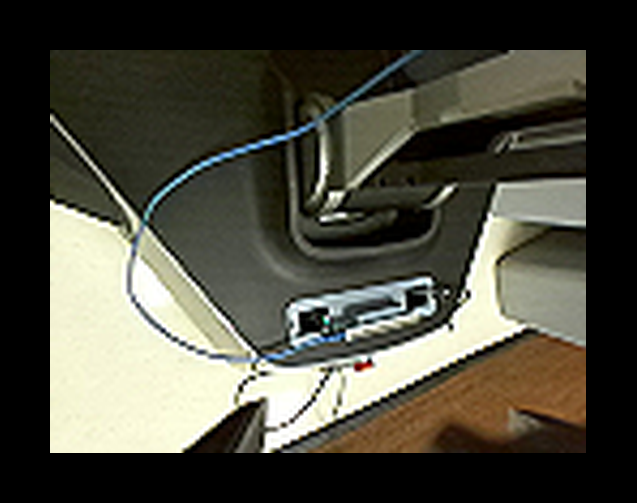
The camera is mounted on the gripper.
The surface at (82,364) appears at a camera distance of 66 centimetres.
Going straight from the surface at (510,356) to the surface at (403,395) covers 44 centimetres.
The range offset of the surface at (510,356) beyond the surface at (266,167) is 78 centimetres.
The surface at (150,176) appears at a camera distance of 38 centimetres.
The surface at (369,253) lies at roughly 46 centimetres from the camera.
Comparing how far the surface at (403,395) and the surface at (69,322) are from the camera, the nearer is the surface at (69,322).
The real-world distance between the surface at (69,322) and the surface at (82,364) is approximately 8 centimetres.
